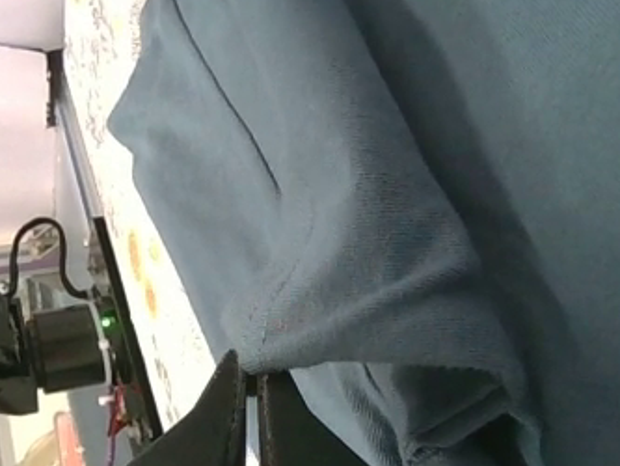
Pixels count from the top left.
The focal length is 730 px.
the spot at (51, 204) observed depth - 83.8 centimeters.
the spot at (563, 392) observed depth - 13.5 centimeters.
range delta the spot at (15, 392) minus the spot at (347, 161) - 34.9 centimeters.
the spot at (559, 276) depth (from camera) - 13.4 centimeters.
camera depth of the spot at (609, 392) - 12.6 centimeters.
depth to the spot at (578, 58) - 12.6 centimeters.
